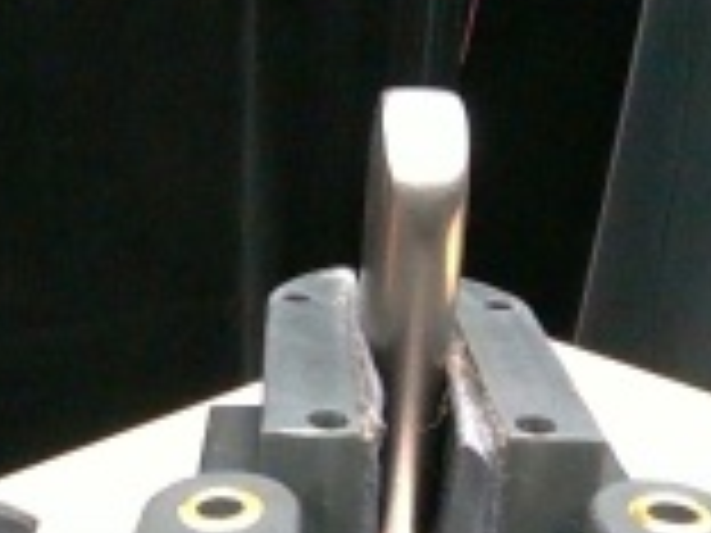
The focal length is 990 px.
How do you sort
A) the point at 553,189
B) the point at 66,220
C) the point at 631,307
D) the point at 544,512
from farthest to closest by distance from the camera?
the point at 631,307 → the point at 553,189 → the point at 66,220 → the point at 544,512

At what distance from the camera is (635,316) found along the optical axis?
1.620 m

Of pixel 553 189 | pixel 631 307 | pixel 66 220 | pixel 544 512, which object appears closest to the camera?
pixel 544 512

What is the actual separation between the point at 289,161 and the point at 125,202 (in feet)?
0.932

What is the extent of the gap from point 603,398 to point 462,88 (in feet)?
3.357

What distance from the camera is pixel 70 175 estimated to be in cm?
120.4

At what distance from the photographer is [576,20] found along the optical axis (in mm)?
1397

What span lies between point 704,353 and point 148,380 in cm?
85.6

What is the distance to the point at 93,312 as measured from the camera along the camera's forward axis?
127.1cm

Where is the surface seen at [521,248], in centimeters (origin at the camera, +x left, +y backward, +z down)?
(-25.2, -153.1, -2.6)

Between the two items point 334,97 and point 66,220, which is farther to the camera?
point 334,97

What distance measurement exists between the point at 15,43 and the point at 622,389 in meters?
0.826

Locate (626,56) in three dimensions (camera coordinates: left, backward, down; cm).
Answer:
(-36.2, -136.7, -27.9)

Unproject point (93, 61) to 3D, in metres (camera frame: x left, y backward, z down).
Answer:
(0.317, -1.195, -0.246)

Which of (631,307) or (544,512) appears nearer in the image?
(544,512)

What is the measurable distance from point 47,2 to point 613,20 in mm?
735

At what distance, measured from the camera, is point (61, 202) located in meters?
1.204

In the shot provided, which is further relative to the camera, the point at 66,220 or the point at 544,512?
the point at 66,220

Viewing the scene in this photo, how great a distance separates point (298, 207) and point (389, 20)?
305mm

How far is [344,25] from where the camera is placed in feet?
4.814

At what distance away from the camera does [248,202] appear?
4.658ft

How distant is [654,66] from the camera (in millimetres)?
1470

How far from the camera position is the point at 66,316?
48.86 inches
